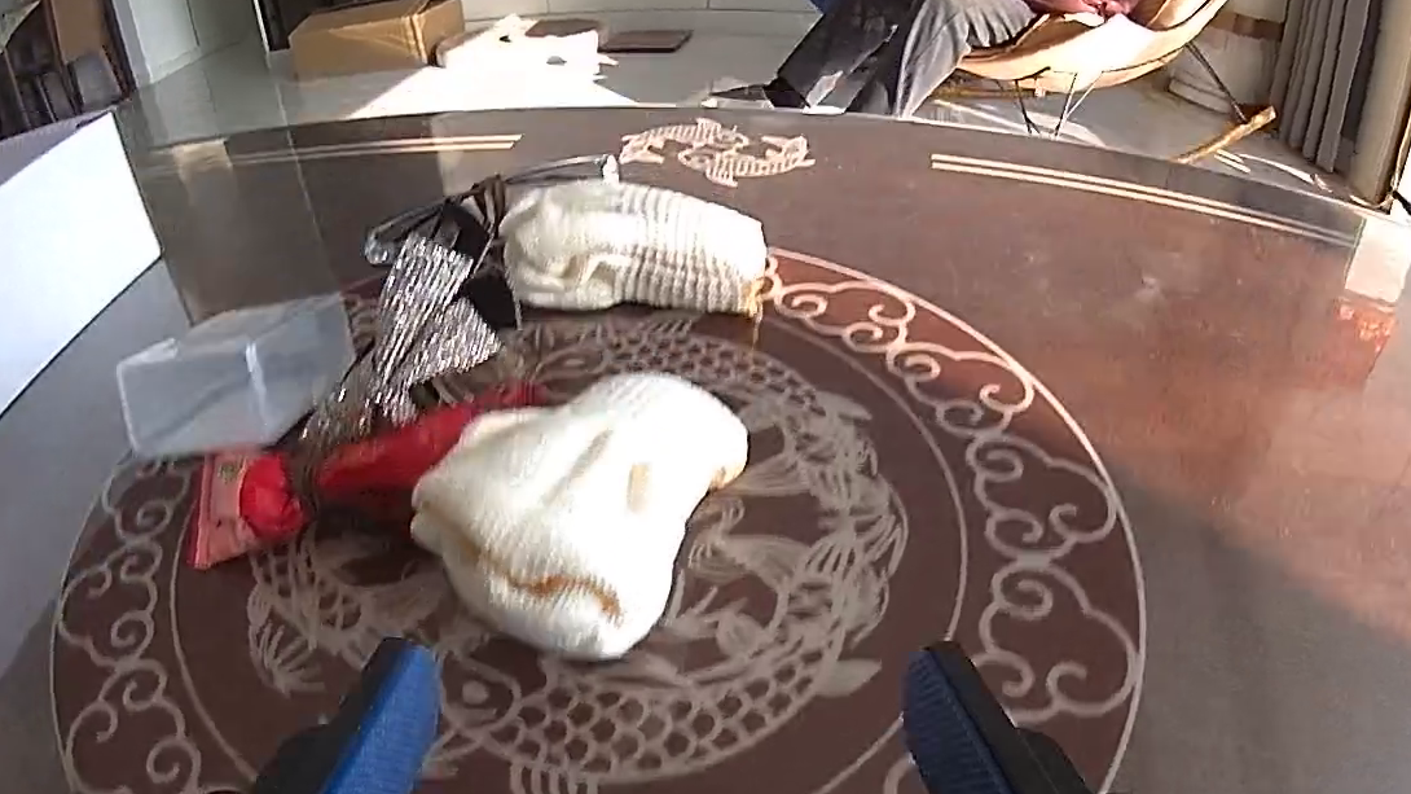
Prompt: What width must the gripper clear to close on the cream knitted glove at column 553, row 514 (millimetres)?
Response: 63 mm

